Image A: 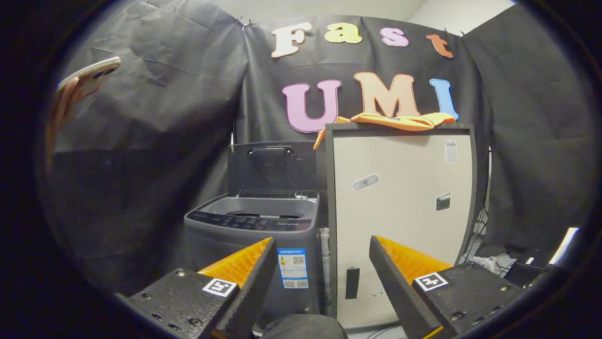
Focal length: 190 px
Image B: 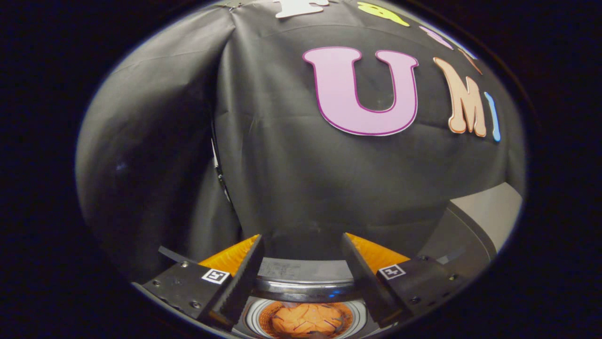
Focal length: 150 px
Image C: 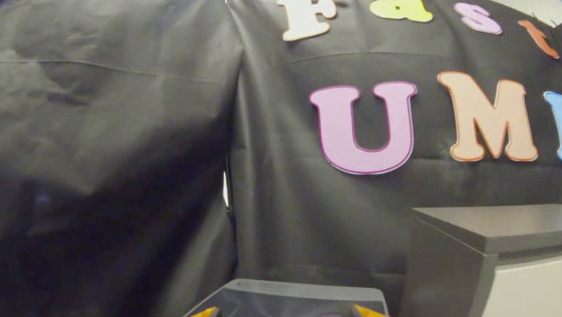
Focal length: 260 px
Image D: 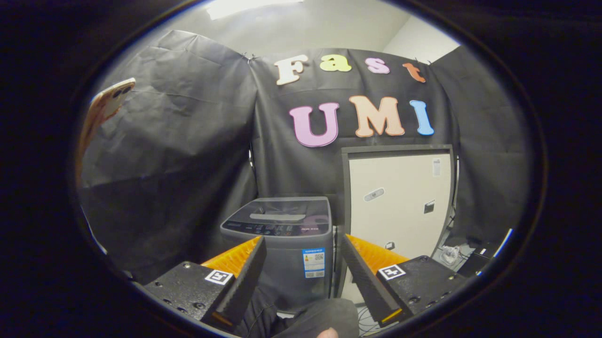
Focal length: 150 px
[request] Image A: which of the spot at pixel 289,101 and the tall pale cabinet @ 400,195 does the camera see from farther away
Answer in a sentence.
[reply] The spot at pixel 289,101 sits farther back.
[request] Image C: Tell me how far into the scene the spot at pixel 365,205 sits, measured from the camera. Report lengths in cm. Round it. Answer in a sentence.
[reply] I'd estimate 58 cm.
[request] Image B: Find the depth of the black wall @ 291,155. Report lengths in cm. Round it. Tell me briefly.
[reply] 29 cm, roughly.
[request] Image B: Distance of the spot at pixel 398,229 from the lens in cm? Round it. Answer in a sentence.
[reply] It's about 31 cm away.
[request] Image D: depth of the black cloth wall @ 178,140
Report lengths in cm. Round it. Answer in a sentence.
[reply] The camera is 39 cm from the black cloth wall @ 178,140.
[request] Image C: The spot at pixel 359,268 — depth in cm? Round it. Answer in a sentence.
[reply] It's roughly 58 cm from the lens.
